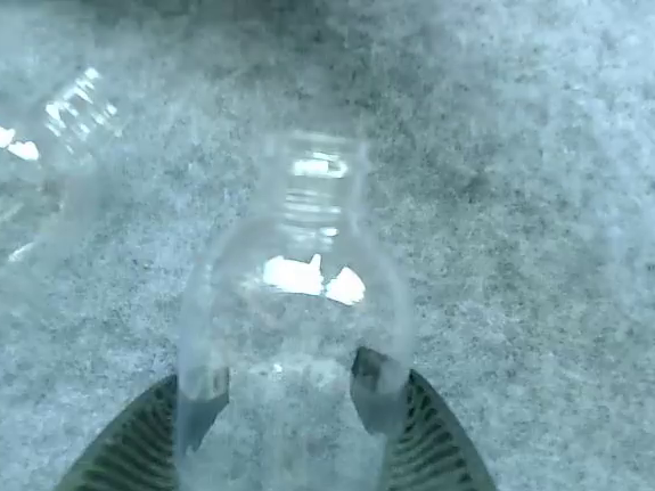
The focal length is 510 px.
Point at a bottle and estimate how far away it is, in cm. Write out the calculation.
Position in the image: (288, 418)
Opposite edges: (181, 336), (410, 344)
Apparent size = sqrt((410 - 181)^2 + (344 - 336)^2) = 229 px
Actual size: about 6.3 cm
Depth = focal length * actual size / apparent size = 510 * 6.3 / 229 = 14.0 cm
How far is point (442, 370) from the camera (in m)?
0.145
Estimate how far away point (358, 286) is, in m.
0.141
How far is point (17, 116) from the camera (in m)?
0.142
